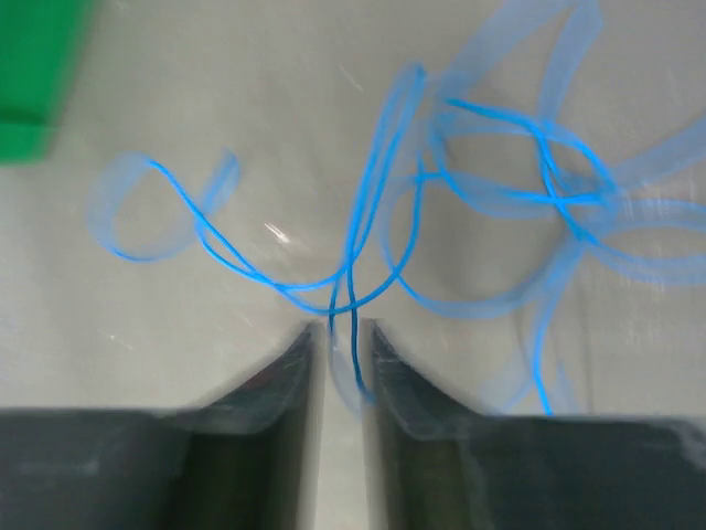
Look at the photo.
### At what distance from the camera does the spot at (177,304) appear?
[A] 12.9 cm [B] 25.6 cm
[B]

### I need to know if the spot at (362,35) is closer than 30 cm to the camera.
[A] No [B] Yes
[B]

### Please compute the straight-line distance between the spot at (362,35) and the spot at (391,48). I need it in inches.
0.5 in

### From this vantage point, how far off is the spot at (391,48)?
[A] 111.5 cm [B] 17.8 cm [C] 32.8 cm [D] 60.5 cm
[B]

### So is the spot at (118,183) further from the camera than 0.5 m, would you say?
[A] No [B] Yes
[A]

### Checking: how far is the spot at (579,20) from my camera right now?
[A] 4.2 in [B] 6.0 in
[B]

